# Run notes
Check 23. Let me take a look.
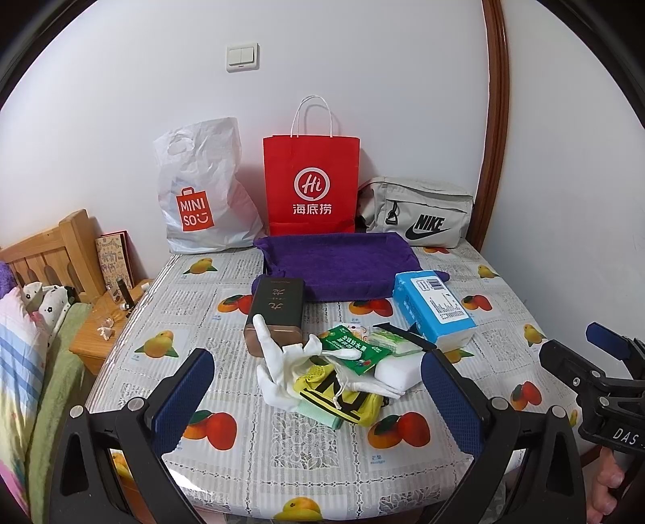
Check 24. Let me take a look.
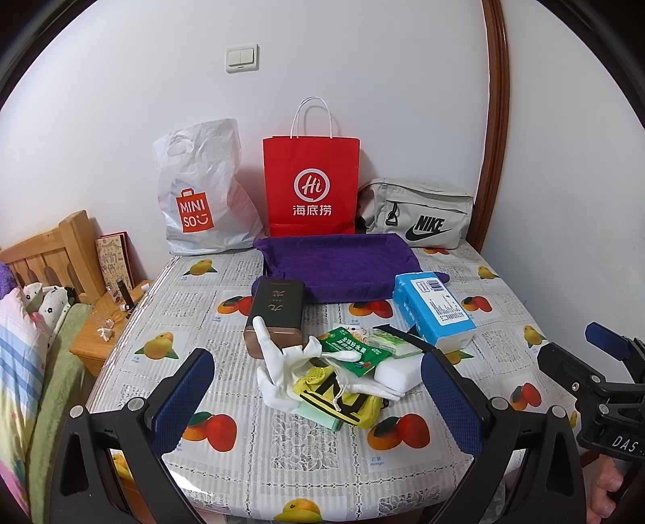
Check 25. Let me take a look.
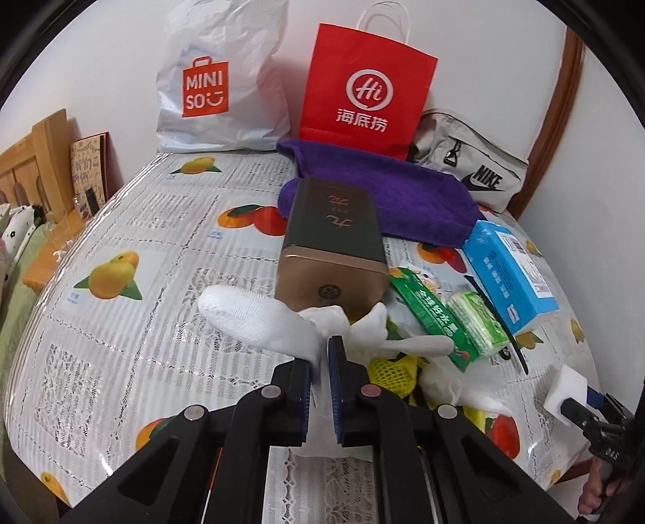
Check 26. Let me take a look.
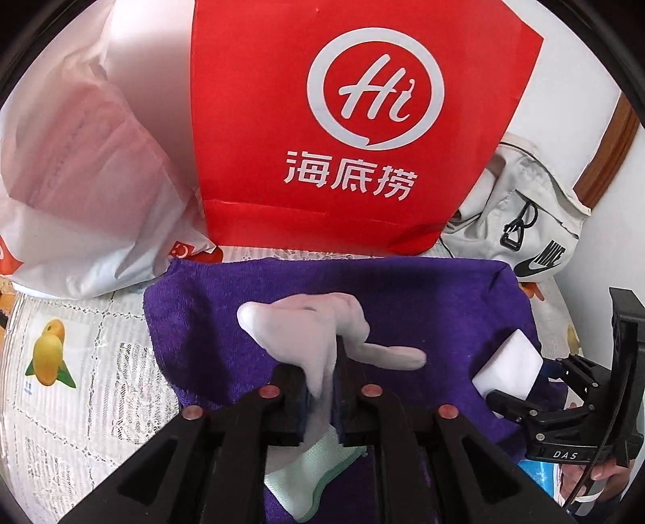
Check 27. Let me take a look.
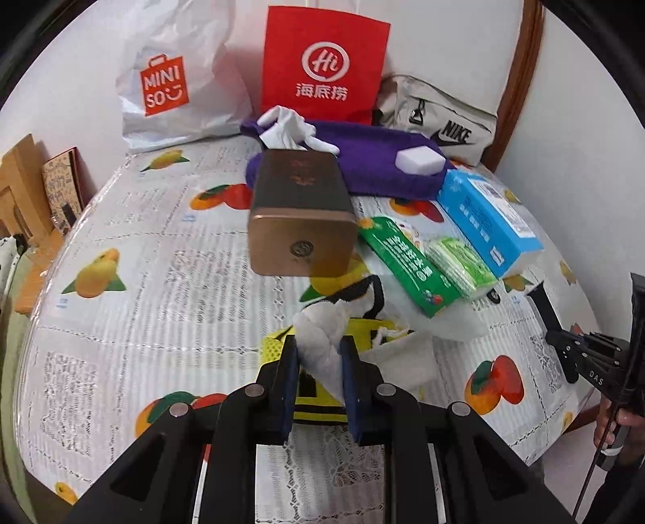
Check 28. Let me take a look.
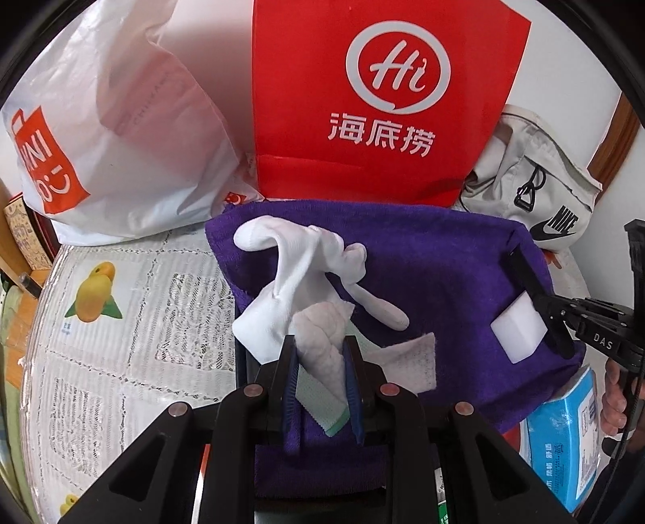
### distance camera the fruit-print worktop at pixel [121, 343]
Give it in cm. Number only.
15

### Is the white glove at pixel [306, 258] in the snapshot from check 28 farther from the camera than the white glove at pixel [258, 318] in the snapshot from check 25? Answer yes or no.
yes

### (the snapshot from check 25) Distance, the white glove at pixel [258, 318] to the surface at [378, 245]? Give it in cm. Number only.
12

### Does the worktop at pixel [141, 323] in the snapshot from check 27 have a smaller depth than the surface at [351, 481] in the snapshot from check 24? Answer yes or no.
yes

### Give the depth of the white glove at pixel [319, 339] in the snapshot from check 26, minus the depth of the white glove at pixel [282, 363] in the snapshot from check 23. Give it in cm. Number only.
-20

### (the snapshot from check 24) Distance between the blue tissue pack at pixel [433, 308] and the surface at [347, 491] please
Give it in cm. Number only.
30

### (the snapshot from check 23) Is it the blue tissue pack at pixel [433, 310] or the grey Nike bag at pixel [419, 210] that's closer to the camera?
blue tissue pack

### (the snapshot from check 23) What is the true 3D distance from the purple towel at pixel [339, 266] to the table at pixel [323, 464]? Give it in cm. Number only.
41

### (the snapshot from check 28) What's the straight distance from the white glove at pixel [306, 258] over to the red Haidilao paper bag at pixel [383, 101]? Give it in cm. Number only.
15

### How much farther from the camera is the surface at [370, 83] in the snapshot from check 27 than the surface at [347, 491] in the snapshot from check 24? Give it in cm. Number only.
16

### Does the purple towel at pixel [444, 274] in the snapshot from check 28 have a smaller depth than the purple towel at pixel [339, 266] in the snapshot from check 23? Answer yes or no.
yes

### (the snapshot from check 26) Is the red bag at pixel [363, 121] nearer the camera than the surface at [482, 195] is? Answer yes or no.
yes

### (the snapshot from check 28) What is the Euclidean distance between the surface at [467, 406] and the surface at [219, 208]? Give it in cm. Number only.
24

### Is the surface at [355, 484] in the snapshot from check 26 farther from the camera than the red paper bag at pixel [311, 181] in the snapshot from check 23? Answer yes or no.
no

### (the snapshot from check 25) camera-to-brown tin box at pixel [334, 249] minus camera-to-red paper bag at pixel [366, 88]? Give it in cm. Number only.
-17

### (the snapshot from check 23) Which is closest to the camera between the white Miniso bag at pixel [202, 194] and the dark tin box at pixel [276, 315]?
dark tin box

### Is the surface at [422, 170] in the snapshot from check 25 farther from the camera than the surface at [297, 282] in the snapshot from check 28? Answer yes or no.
yes

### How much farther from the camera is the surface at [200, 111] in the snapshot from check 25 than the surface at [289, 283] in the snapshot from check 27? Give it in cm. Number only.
9

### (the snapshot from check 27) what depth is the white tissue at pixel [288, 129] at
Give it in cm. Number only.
31

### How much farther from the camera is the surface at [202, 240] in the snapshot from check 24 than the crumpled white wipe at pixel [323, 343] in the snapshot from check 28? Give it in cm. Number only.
43

